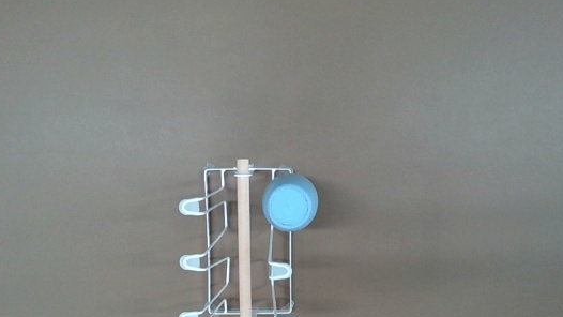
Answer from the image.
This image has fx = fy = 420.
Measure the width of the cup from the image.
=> ~2.6 inches
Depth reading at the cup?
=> ~19.0 inches
